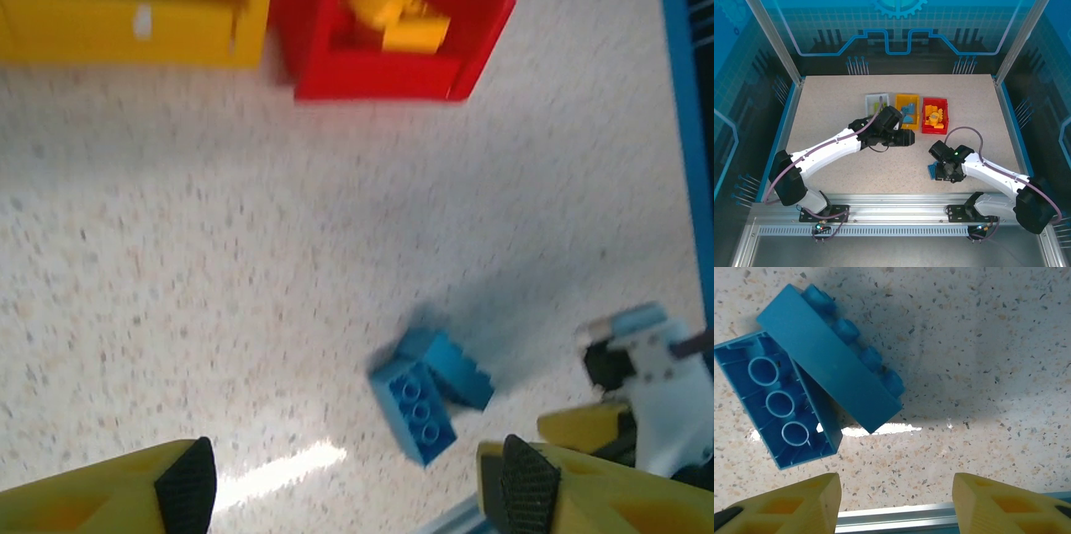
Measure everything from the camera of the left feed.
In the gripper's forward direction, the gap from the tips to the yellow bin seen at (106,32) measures 0.160 m.
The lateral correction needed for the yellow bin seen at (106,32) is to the left.
